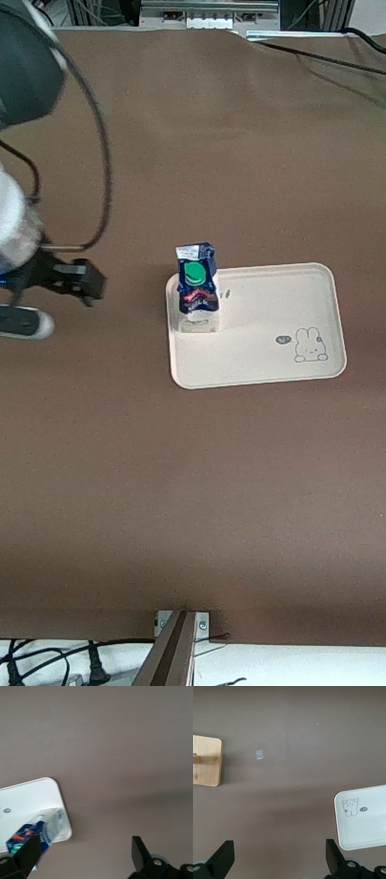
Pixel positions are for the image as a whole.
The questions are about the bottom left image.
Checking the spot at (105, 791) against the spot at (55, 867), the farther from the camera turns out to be the spot at (55, 867).
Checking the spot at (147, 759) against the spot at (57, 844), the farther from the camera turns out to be the spot at (57, 844).
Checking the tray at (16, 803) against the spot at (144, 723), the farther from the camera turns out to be the tray at (16, 803).
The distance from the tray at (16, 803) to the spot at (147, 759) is 45 cm.
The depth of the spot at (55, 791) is 50 cm.
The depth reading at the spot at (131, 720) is 44 cm.
